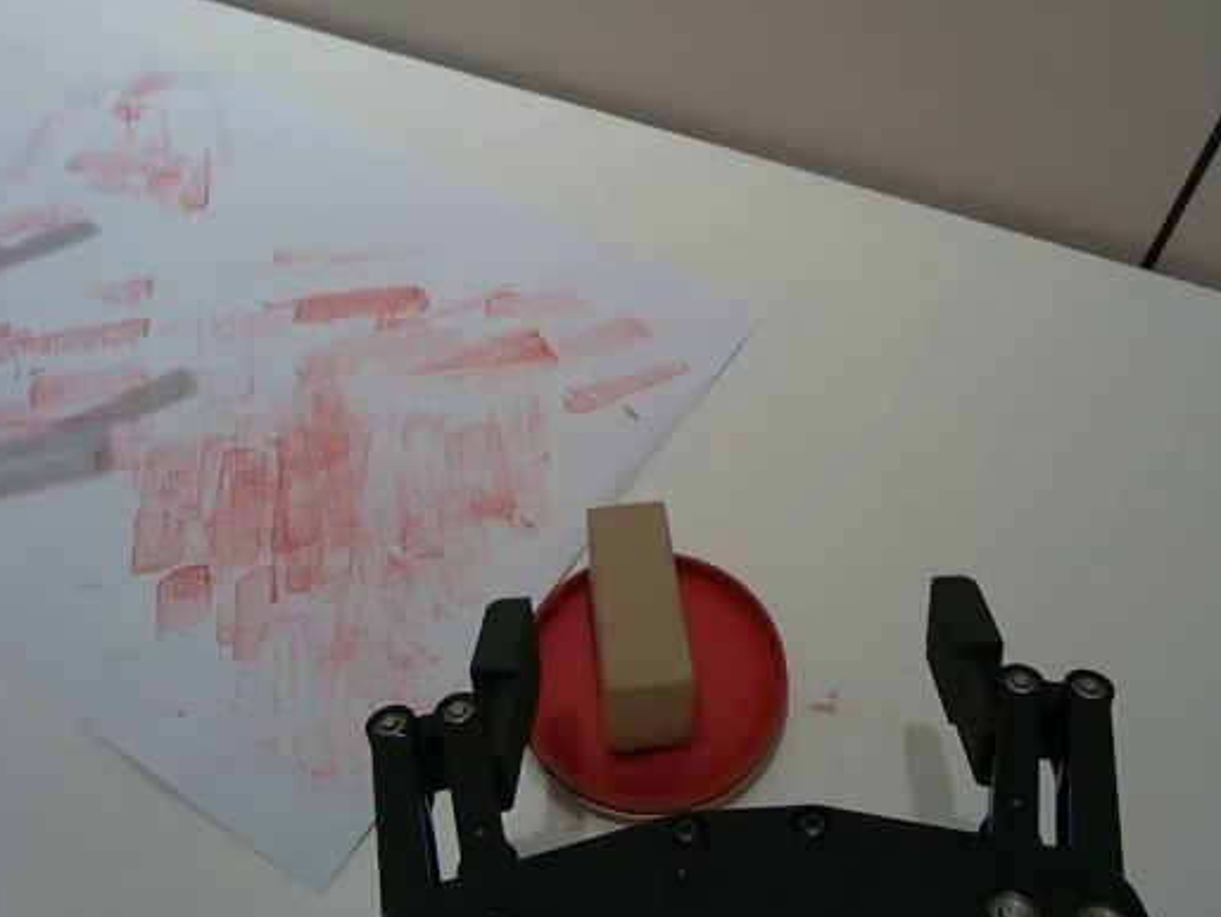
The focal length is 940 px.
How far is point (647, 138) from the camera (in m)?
0.387
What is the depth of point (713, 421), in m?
0.295
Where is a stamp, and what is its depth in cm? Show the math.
Location: (635, 621)
Edge pixels: (626, 505), (655, 746)
Apparent span = √((655 - 626)² + (746 - 505)²) = 243 px
True span ≈ 5.5 cm
Distance = focal length · true span / apparent span = 940 · 5.5 / 243 = 21.3 cm
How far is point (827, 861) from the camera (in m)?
0.106
